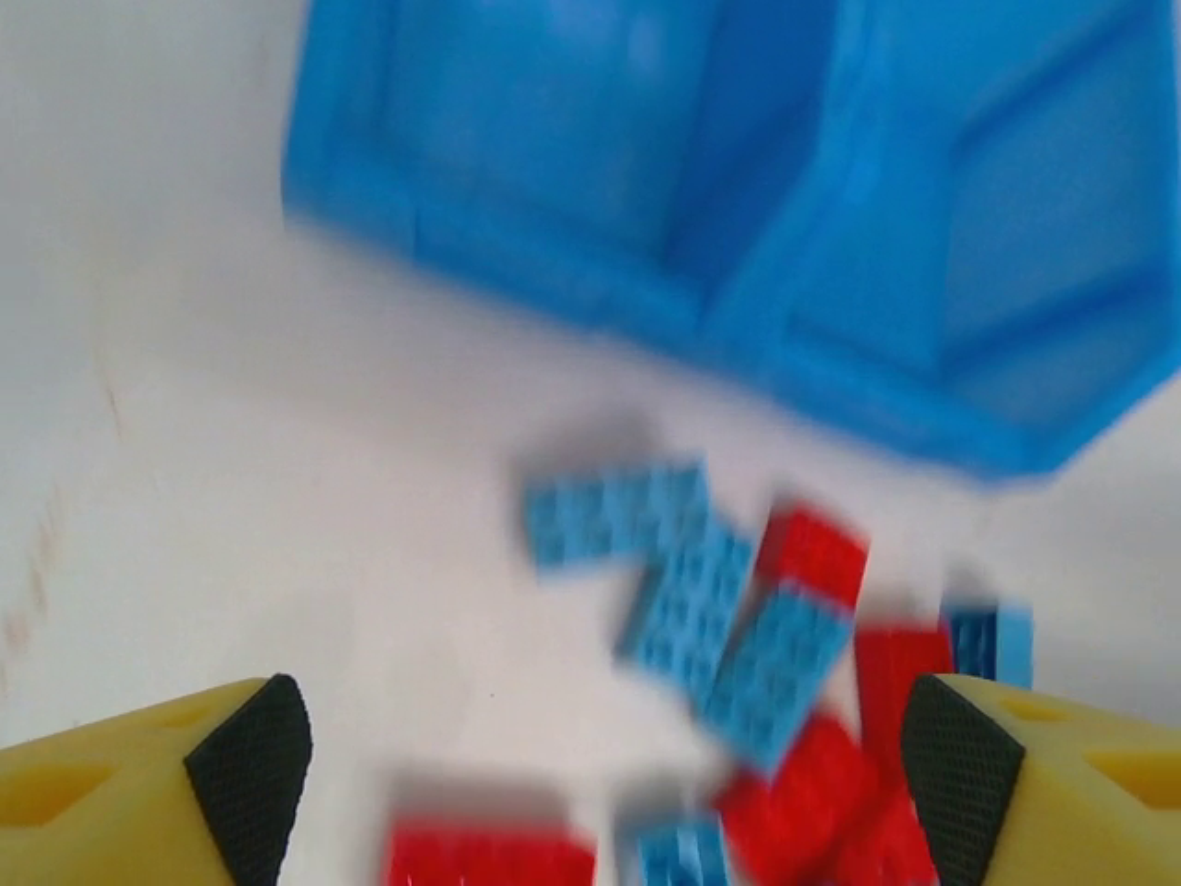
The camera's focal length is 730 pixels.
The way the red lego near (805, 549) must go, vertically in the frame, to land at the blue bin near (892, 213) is up.
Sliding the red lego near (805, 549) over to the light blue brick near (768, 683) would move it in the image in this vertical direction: down.
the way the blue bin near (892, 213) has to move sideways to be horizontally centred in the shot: left.
